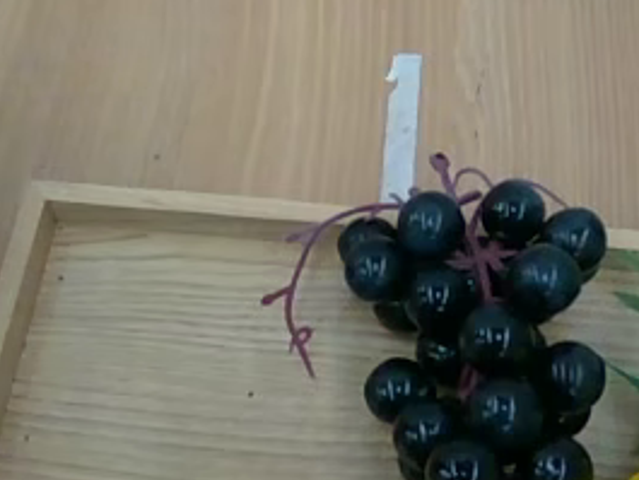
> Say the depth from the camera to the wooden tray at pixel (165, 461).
roughly 30 centimetres
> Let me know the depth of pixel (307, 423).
roughly 30 centimetres
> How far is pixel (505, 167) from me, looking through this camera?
roughly 37 centimetres
